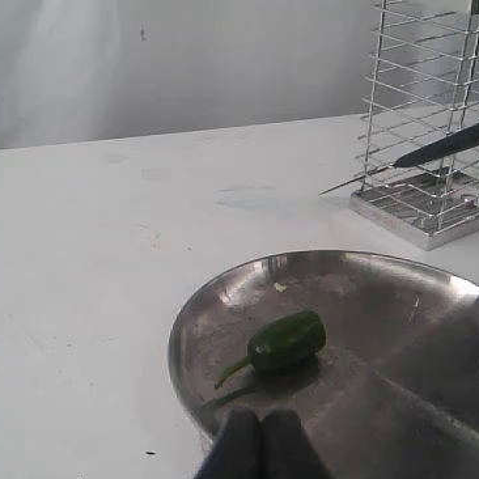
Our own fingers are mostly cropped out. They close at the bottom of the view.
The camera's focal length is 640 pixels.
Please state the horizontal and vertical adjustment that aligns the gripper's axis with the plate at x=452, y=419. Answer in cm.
11.2 centimeters to the right, 13.0 centimeters down.

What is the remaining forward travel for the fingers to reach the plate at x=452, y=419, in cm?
22.0 centimeters.

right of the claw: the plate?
Yep.

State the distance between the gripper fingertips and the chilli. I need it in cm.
27.3 centimeters.

